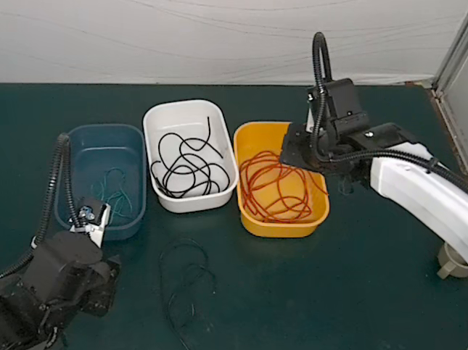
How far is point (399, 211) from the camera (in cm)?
62.2
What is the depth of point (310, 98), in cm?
72.3
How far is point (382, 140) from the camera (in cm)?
65.1
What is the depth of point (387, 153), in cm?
62.3
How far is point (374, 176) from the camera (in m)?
0.62
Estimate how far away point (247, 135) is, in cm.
107.9
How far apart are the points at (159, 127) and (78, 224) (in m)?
0.50
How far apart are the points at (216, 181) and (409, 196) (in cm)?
47.6
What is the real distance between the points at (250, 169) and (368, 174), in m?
0.45
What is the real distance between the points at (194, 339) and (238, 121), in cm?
42.8
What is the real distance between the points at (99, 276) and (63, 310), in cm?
5.1
